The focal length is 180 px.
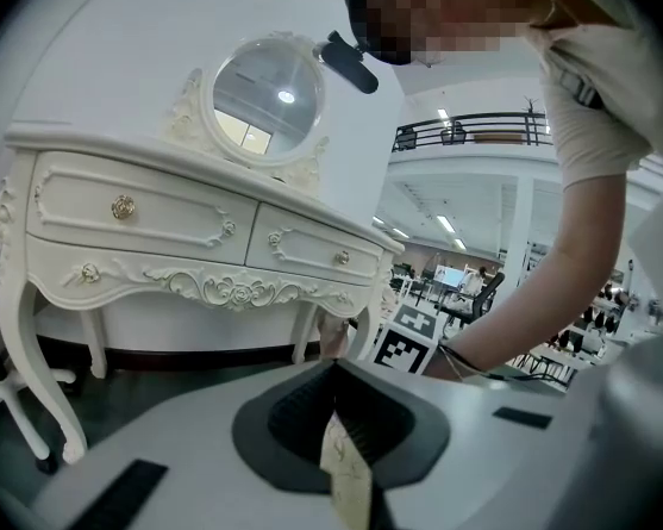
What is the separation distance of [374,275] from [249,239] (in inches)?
14.21

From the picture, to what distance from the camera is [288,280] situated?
0.368 meters

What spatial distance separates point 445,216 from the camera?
425.5 cm

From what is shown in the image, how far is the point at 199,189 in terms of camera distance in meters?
0.225

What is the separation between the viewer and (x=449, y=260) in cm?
588.3

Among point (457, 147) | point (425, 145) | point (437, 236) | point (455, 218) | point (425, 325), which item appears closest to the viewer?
point (425, 325)

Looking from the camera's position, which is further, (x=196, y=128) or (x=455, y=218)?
(x=455, y=218)

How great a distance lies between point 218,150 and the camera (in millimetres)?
496

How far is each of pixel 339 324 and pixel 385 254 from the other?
40.0cm

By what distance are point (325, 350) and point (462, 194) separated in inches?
147.72

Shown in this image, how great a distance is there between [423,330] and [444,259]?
7.028m

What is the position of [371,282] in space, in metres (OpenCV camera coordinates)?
(0.122, 0.053, 0.530)

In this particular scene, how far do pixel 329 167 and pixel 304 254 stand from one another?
0.614 m

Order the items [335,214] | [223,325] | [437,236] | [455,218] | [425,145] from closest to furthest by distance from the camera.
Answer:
[335,214] < [223,325] < [425,145] < [455,218] < [437,236]

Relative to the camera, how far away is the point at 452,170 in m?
2.283

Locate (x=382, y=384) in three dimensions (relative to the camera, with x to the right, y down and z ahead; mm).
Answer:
(25, 57, 75)

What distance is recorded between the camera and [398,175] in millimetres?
3064

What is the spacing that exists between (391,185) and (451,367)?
4.027 m

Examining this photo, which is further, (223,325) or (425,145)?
(425,145)

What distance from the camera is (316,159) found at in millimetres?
739

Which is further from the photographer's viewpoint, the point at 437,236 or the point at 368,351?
the point at 437,236

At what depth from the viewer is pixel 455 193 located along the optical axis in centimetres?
300.8

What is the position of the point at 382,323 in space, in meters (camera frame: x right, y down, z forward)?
(0.213, 0.242, 0.710)
